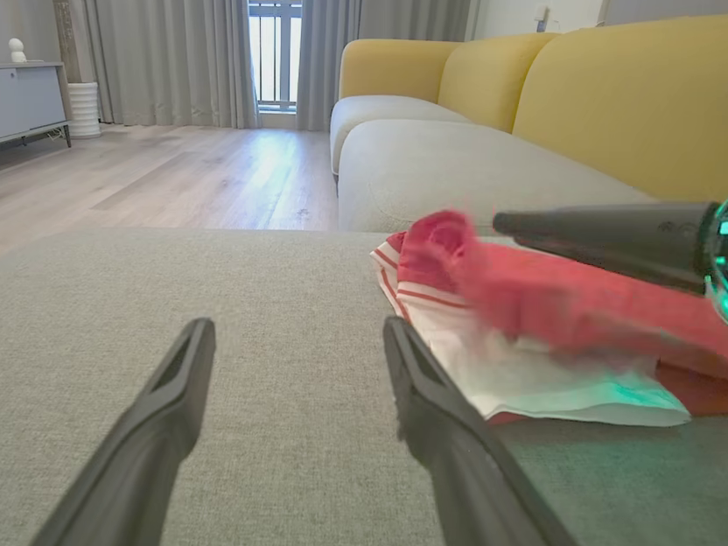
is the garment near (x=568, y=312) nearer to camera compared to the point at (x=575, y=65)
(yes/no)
yes
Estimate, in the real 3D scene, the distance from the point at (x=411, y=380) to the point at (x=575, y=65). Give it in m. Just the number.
1.467
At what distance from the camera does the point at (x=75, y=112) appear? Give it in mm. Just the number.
2682
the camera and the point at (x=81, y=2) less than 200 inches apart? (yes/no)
yes
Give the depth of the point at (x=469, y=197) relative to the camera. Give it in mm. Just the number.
723
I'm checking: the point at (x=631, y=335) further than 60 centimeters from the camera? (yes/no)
no
